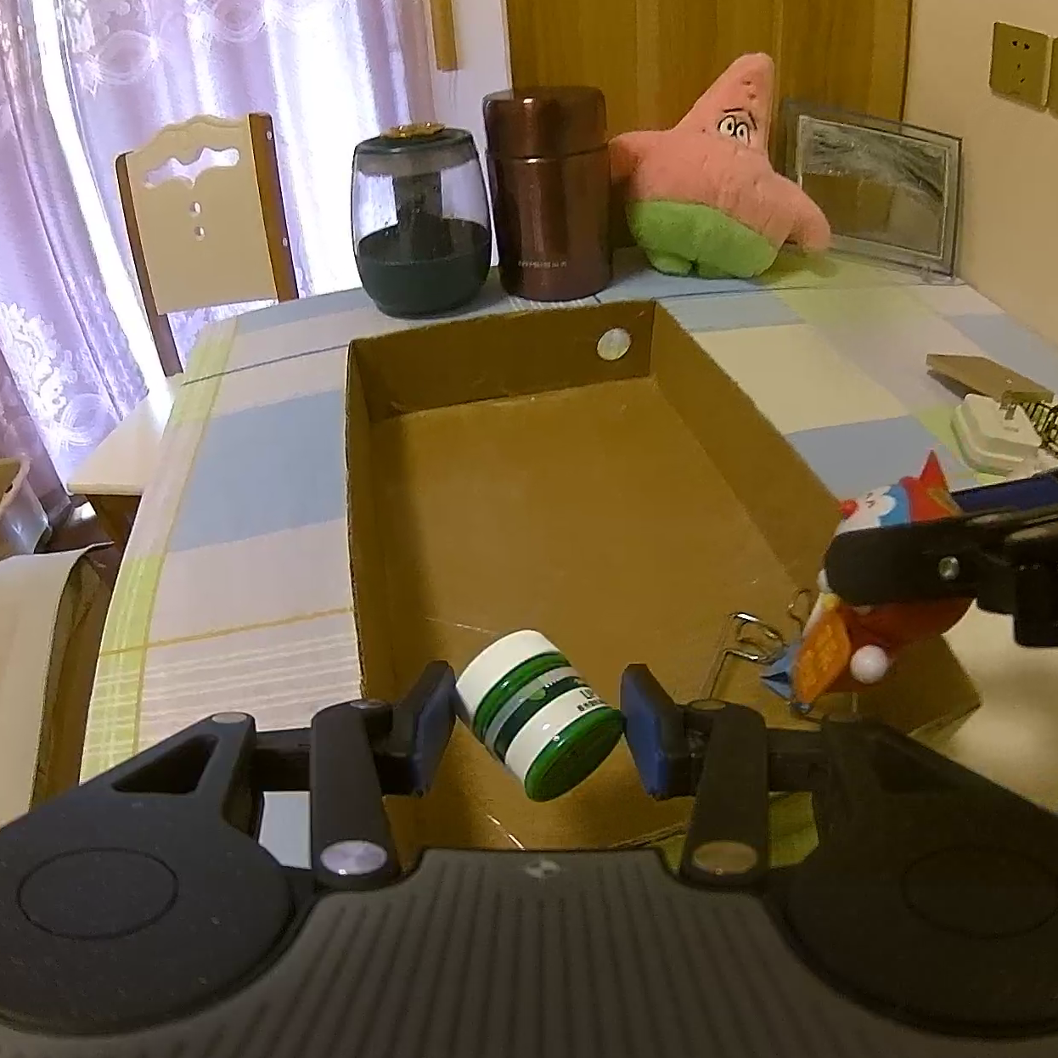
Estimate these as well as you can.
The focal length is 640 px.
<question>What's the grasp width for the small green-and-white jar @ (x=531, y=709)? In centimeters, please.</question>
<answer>Best guess: 2.7cm.</answer>
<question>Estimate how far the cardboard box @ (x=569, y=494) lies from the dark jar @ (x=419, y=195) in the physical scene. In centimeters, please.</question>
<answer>I get 31.1cm.</answer>
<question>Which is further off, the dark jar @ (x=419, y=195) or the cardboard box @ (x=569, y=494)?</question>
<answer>The dark jar is further away.</answer>
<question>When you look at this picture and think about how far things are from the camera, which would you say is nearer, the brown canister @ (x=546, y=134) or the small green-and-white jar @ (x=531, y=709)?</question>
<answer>I'd say the small green-and-white jar.</answer>
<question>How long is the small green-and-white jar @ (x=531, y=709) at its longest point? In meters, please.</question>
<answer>0.038m end to end.</answer>
